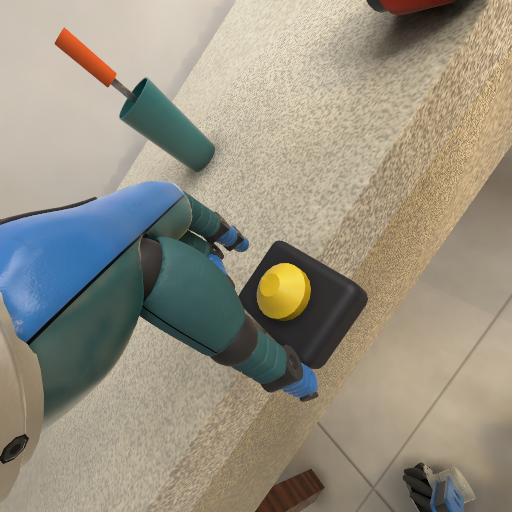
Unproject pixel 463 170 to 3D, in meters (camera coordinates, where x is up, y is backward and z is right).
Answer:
(0.139, -0.422, 0.336)

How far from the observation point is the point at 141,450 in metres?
0.279

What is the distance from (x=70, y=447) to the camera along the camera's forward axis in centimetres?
36.6

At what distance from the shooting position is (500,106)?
40.0cm

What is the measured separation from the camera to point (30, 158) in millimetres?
618

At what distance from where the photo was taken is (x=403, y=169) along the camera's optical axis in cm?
25.7

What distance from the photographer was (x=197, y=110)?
21.72 inches

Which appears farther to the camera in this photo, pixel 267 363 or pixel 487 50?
pixel 487 50

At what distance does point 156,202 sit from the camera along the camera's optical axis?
0.101 meters

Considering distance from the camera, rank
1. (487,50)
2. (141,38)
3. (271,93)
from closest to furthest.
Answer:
(487,50) < (271,93) < (141,38)

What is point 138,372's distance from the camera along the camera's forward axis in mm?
334

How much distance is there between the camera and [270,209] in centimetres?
29.7

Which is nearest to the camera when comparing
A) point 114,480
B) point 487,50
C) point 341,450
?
point 487,50

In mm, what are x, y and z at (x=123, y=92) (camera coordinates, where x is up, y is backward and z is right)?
(217, -346, -176)

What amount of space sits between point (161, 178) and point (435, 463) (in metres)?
0.989

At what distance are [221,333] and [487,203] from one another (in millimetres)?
1081

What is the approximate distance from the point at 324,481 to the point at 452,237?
89.1cm

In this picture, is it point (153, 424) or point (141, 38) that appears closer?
point (153, 424)

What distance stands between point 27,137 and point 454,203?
908mm

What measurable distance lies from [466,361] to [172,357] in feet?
2.711

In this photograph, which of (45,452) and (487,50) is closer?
(487,50)

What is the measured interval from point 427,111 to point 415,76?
0.119 ft

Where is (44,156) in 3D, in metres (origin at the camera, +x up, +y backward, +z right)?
(0.241, -0.631, -0.513)
